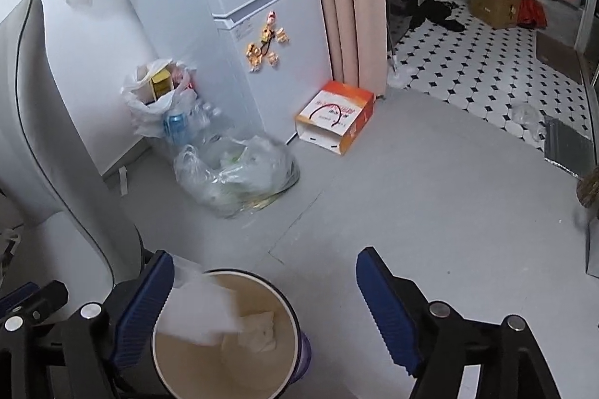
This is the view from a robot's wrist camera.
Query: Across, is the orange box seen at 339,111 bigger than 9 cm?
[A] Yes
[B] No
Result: [A]
